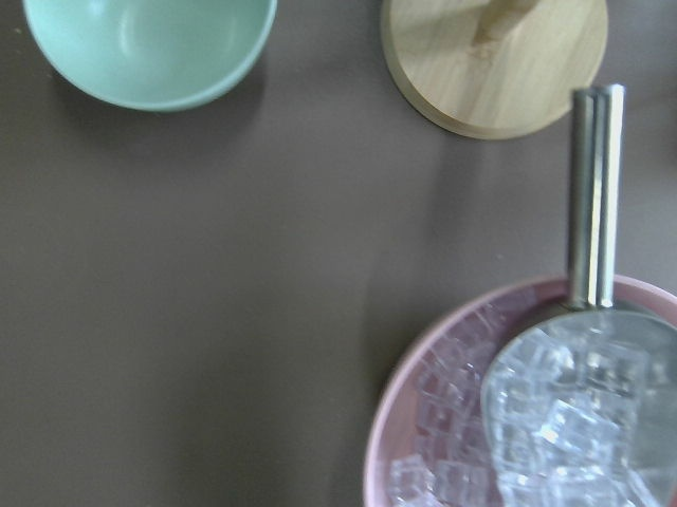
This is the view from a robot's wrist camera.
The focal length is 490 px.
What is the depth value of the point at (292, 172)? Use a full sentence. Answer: The point at (292, 172) has a depth from the camera of 32.5 centimeters.
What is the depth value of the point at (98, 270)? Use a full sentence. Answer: The point at (98, 270) has a depth from the camera of 31.9 centimeters.
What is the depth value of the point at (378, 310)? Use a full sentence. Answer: The point at (378, 310) has a depth from the camera of 32.5 centimeters.
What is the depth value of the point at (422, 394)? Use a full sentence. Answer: The point at (422, 394) has a depth from the camera of 26.5 centimeters.
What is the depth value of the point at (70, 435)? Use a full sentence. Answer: The point at (70, 435) has a depth from the camera of 31.9 centimeters.
